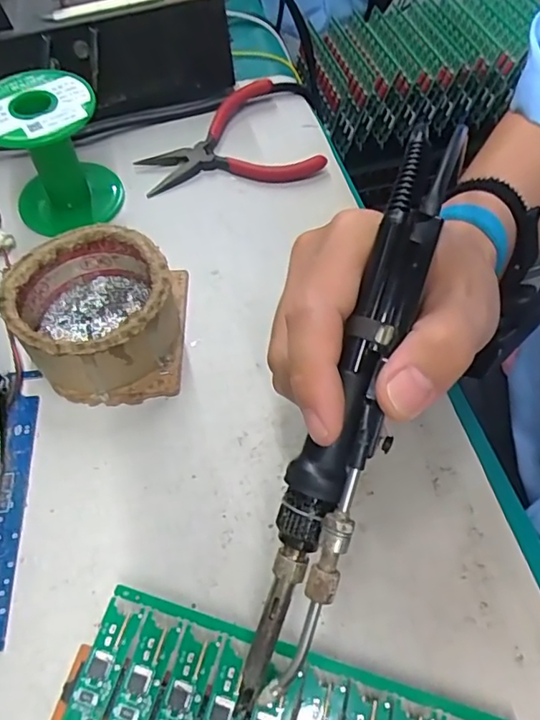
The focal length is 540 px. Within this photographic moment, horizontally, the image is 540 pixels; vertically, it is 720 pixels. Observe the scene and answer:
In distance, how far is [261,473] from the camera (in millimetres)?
265

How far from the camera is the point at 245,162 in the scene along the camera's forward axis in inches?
14.55

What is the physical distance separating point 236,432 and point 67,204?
20.1 cm

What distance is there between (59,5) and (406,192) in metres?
0.313

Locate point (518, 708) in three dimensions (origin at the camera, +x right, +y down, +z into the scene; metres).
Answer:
(0.097, 0.136, 0.209)

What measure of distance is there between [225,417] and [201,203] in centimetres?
16.1

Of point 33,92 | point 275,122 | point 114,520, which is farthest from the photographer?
point 275,122

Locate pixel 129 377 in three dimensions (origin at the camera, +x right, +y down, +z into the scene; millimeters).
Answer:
(-74, 10, 283)

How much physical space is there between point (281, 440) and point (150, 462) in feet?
0.218

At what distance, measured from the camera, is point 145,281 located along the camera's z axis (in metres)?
0.323

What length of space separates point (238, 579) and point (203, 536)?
0.025 meters

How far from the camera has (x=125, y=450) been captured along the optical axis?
272mm

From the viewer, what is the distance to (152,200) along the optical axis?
367 mm

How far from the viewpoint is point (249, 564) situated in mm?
242

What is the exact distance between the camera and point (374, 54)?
0.731 metres

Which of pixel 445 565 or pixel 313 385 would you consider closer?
pixel 313 385

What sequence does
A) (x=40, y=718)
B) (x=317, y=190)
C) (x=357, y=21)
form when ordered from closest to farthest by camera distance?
(x=40, y=718)
(x=317, y=190)
(x=357, y=21)

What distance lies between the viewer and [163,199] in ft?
1.204

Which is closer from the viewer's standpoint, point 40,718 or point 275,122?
point 40,718

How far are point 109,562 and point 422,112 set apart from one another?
0.734 metres

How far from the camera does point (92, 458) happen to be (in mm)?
269

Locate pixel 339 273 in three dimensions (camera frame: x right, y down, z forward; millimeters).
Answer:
(24, -30, 188)

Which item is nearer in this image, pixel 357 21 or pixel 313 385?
pixel 313 385
